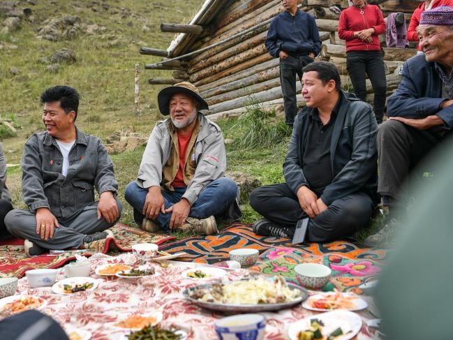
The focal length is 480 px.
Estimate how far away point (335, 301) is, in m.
2.227
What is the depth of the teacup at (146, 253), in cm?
348.4
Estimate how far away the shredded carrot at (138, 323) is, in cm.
216.0
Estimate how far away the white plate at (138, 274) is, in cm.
284.4
